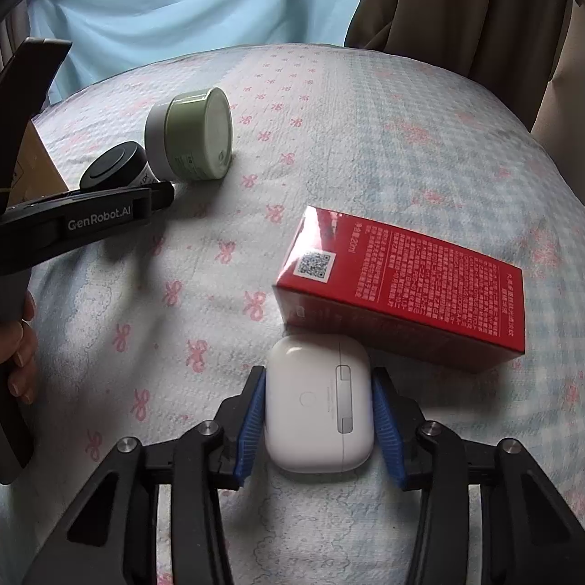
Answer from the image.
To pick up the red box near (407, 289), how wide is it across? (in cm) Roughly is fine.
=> I'd estimate 5 centimeters.
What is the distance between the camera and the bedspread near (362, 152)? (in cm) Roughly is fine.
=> 20 centimeters or so.
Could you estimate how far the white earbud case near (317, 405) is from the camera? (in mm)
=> Somewhere near 101 millimeters.
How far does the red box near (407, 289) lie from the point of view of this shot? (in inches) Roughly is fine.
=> 4 inches or so.
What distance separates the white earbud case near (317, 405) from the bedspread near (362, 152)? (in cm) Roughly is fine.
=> It comes to 19 centimeters.
